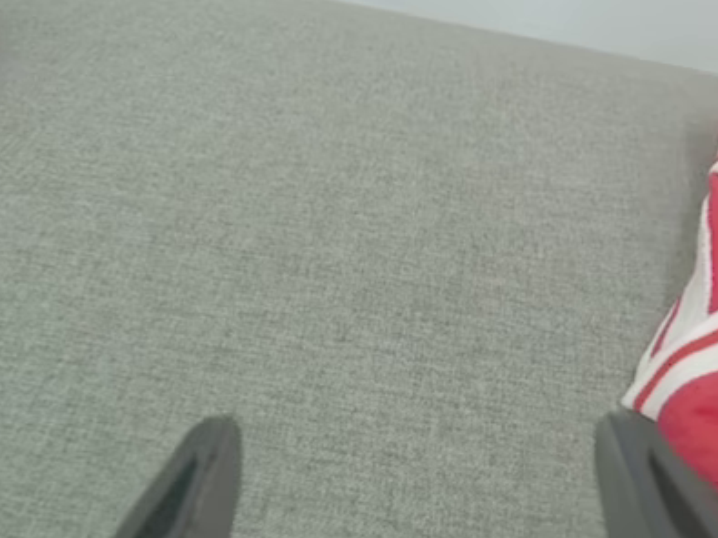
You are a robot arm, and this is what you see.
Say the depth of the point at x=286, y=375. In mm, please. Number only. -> 213
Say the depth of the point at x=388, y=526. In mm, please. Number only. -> 181
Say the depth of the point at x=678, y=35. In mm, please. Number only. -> 616
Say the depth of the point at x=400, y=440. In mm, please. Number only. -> 199
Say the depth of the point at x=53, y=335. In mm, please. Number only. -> 218
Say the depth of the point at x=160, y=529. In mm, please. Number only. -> 91
